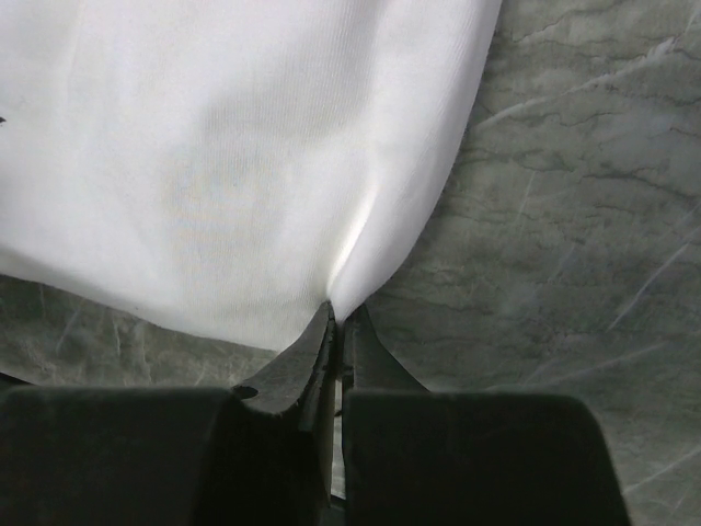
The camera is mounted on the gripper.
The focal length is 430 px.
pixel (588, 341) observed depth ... 0.130 meters.
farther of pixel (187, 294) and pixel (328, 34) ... Pixel (187, 294).
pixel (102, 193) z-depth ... 0.153 meters.
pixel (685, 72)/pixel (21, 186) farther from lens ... Pixel (21, 186).
